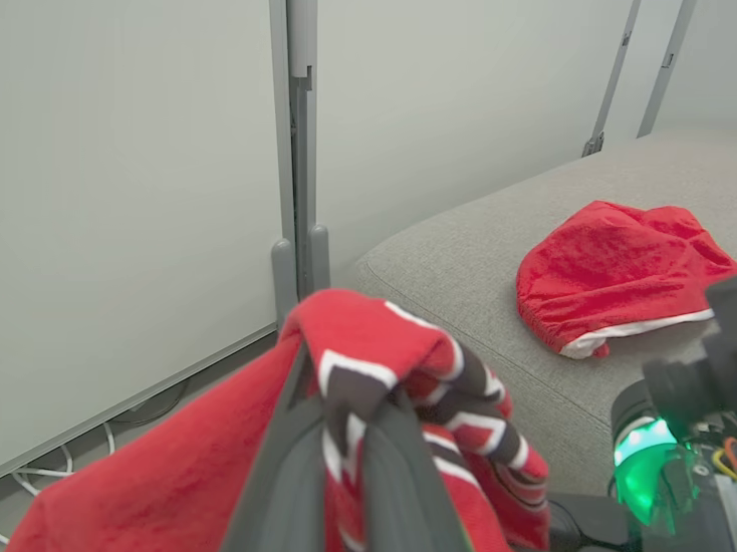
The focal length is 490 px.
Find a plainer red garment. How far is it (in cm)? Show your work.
Position in the image: (617, 275)
Edge pixels: (519, 307), (711, 238)
Size in pixels = sqrt((711 - 519)^2 + (307 - 238)^2) = 204 px
True size ≈ 17.9 cm
Distance = focal length * true size / size in pixels = 490 * 17.9 / 204 = 43.0 cm
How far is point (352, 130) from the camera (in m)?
0.799
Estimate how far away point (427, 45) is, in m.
0.818
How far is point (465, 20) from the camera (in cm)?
85.1
